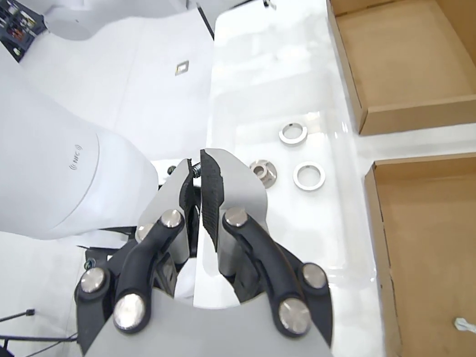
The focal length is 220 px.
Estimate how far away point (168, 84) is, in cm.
176.3
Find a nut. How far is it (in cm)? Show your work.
Position in the image: (264, 172)
Endpoints: (256, 161), (274, 182)
Apparent span = √((274 - 256)² + (182 - 161)²) = 28 px
True span ≈ 5.0 cm
Depth = focal length × true span / apparent span = 220 × 5.0 / 28 = 39.3 cm
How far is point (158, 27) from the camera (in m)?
2.185
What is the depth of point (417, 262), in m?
0.264
